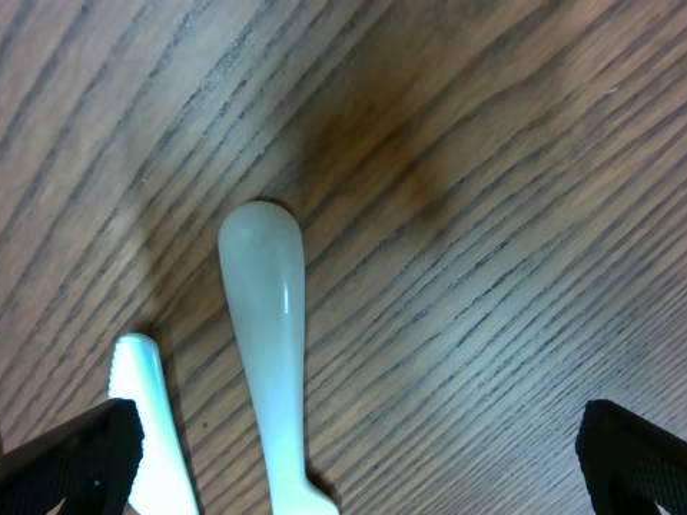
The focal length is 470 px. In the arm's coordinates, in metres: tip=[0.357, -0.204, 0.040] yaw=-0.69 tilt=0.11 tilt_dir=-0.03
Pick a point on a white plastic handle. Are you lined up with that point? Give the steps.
White plastic handle: pixel (262, 263)
Spot straight below the gripper: (339, 317)
Gap right in the image ~ -0.021 m
Gap up in the image ~ 0.019 m
Image right, in the arm's axes = (cos(yaw), sin(yaw)) = (cos(-0.69), sin(-0.69)) = (0.771, -0.637)
Image up, in the arm's axes = (-sin(yaw), cos(yaw)) = (0.637, 0.771)
Move = gap right * image right + gap up * image up = -0.021 * (0.771, -0.637) + 0.019 * (0.637, 0.771) = (-0.004, 0.028) m
New position = tip + move = (0.357, -0.204) + (-0.004, 0.028) = (0.353, -0.176) m
Length of the move = sqrt((-0.004)**2 + 0.028**2) = 0.028 m
Lined up (within 0.02 m)? 0.028 >= 0.02, so no
